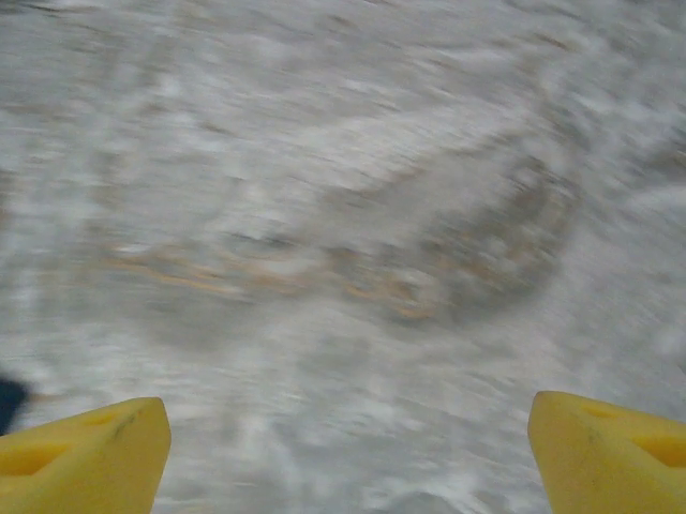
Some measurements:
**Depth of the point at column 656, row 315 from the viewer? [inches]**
7.0 inches.

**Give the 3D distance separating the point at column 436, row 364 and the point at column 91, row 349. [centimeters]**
13.9 centimeters.

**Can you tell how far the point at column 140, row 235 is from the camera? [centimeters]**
17.9 centimeters.

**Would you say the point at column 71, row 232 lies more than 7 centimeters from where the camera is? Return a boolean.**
True

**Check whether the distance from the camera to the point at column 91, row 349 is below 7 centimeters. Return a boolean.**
False

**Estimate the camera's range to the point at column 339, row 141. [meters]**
0.194 meters.

